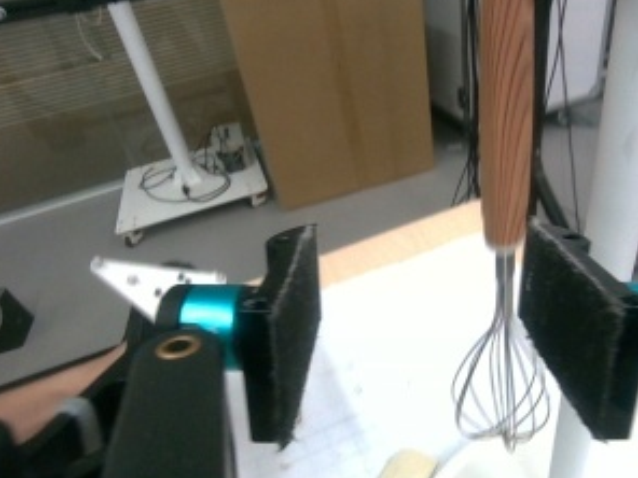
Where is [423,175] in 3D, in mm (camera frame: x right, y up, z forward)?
(484, 293, 2116)

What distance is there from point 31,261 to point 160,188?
2.032 feet

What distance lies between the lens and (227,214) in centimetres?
214.7

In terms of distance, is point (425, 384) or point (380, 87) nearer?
point (425, 384)

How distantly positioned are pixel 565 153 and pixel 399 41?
3.033 feet

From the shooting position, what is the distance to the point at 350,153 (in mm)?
2015

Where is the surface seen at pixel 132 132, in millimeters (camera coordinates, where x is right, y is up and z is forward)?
(-937, 544, 2506)

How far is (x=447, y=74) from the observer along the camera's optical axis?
87.20 inches

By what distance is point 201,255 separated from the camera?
1932 millimetres

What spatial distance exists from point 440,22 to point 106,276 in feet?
7.052

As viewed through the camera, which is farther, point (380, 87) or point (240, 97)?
point (240, 97)

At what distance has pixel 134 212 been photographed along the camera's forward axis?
7.215ft

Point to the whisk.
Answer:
[503,125]

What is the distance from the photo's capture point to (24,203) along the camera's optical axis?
2560 millimetres

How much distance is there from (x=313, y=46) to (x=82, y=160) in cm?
143.6

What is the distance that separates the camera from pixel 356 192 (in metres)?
2.102

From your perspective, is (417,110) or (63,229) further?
(63,229)

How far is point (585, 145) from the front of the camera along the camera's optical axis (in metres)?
2.070
